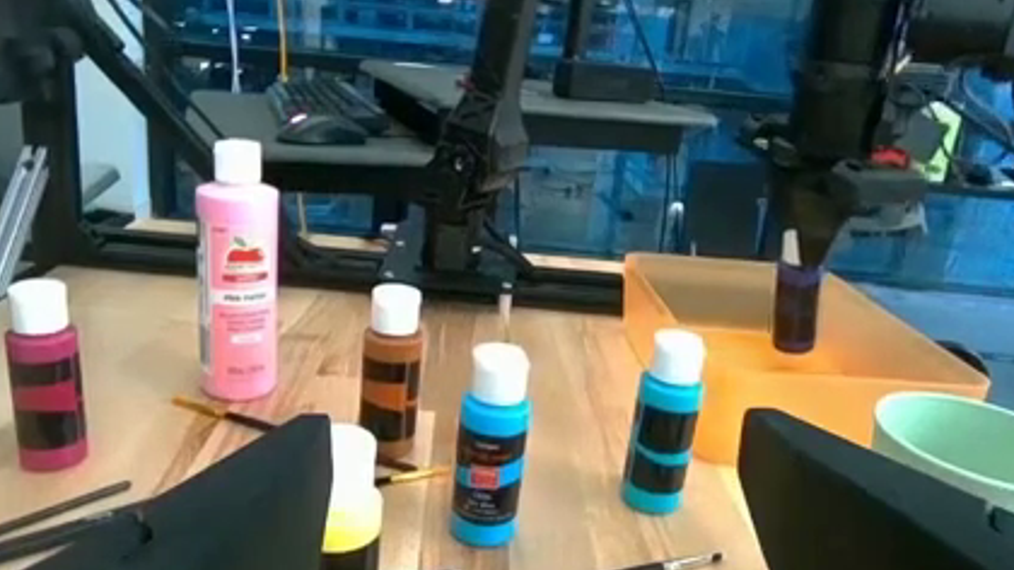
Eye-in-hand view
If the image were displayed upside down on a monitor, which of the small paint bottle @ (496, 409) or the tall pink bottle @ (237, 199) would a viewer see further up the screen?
the small paint bottle
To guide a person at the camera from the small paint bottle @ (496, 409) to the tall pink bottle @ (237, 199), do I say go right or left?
left
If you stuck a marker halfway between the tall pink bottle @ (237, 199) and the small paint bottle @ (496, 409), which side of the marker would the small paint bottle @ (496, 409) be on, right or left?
right
